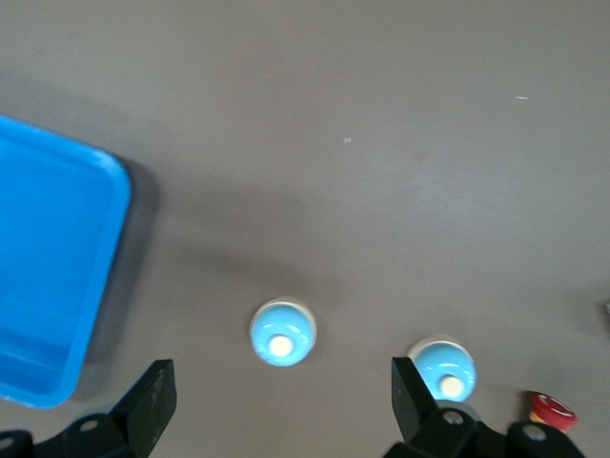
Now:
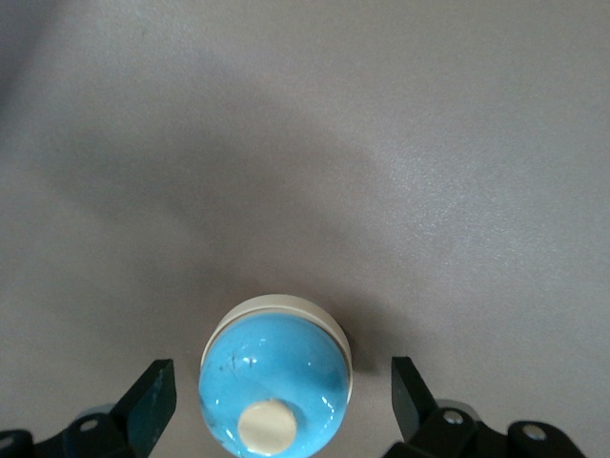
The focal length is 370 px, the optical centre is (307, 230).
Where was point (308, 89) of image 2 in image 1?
[260, 215]
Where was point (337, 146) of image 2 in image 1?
[279, 233]
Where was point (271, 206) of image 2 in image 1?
[260, 264]
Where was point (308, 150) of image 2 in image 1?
[268, 238]
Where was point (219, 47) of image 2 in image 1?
[221, 210]
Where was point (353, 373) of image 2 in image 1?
[316, 323]
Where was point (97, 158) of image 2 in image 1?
[186, 266]
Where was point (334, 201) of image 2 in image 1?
[284, 255]
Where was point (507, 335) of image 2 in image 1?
[374, 287]
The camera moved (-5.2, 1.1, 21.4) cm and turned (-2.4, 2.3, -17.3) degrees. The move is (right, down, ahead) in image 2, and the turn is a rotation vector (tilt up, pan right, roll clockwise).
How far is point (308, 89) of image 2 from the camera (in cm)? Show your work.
In image 1: (260, 215)
Lens distortion: small
With the camera's turn undone = (260, 215) rotated by (2.4, -2.3, 17.3) degrees = (254, 184)
Disparity in y = 184 - 89 = 95 px
Pixels from centre = 184 - 230 = -46 px
Depth = (focal length * move down - pixels from centre * move ahead) / disparity = (370 * 1.1 - (-46) * 21.4) / 95 = (407 - (-984.4)) / 95 = 1391.4 / 95 = 14.6 cm
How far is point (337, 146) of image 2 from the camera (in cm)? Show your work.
In image 1: (279, 233)
Lens distortion: small
With the camera's turn undone = (279, 233) rotated by (2.4, -2.3, 17.3) degrees = (267, 207)
Disparity in x = 267 - 337 = -70 px
Pixels from centre = 267 - 307 = -40 px
Depth = (focal length * move right - pixels from centre * move ahead) / disparity = (370 * (-5.2) - (-40) * 21.4) / (-70) = (-1924 - (-856)) / (-70) = -1068 / (-70) = 15.3 cm
